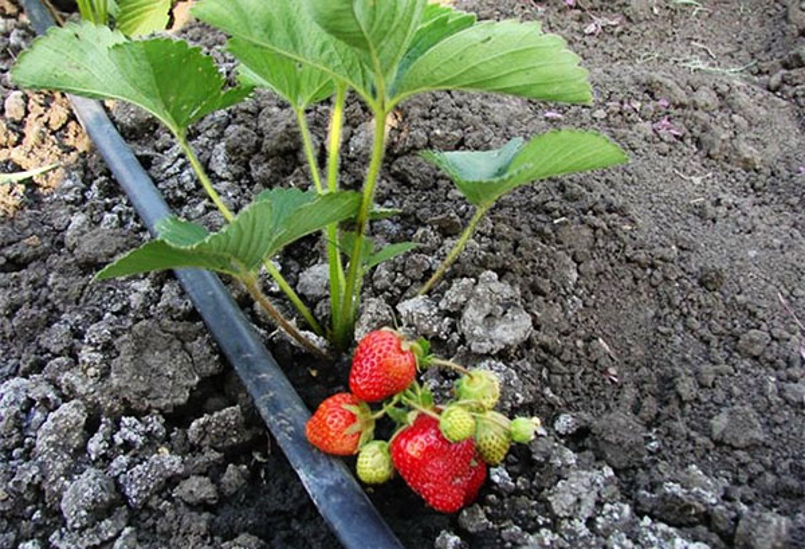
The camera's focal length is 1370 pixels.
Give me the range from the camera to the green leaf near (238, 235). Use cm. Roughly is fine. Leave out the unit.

49

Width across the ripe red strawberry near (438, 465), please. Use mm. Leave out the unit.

37

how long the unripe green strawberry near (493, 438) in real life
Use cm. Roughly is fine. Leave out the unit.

2

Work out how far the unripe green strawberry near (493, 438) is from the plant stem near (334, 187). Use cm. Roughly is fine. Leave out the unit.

13

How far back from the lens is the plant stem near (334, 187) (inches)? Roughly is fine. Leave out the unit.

23

